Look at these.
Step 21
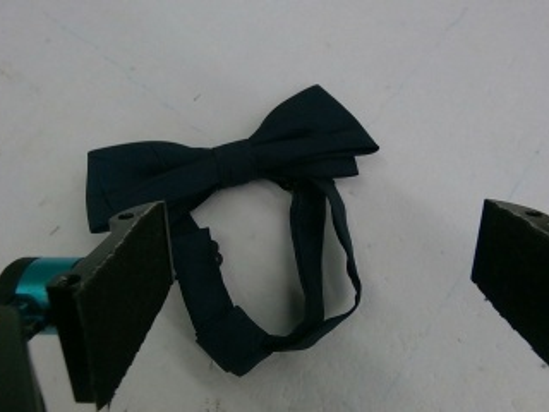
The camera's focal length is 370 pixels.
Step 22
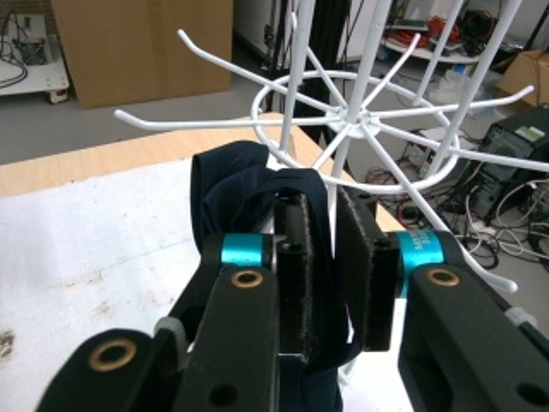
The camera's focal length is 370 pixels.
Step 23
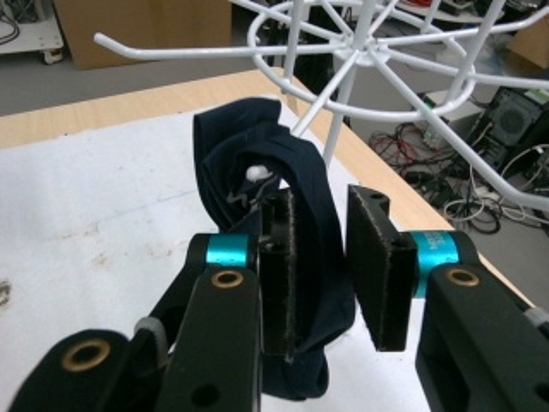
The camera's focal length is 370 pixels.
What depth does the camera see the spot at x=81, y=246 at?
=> It's about 12.6 inches away.
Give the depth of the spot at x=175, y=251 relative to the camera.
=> About 12.8 inches.
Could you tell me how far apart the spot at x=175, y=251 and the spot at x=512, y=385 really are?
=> Around 12.0 inches, point to point.
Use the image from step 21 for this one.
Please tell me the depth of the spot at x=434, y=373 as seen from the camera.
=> 5.7 inches from the camera.
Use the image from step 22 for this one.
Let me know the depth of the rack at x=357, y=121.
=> 7.1 inches or so.
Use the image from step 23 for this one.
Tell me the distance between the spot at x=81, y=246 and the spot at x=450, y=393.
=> 12.7 inches
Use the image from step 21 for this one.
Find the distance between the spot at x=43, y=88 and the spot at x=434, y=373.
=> Roughly 8.7 inches.
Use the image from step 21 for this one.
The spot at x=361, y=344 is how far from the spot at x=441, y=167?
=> 3.5 inches
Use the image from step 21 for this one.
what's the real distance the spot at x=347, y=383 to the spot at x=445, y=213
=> 3.3 inches
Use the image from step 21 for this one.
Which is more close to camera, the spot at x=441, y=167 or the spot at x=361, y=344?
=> The spot at x=361, y=344 sits closer.
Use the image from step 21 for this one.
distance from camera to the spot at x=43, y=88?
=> I'd say 7.4 inches.
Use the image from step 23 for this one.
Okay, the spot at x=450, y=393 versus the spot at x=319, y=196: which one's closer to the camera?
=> The spot at x=450, y=393, it seems.
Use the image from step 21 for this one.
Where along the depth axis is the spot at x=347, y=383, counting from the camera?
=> The depth is 5.6 inches.
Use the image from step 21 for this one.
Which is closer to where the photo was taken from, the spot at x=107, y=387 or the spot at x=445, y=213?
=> It looks like the spot at x=107, y=387 is nearer.
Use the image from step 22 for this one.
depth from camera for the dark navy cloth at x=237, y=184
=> I'd estimate 5.3 inches.
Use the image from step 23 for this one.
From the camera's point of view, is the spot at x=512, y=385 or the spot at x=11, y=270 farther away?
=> The spot at x=11, y=270 is the more distant one.
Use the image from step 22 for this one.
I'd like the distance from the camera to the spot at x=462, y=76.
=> The spot at x=462, y=76 sits about 95.5 inches away.
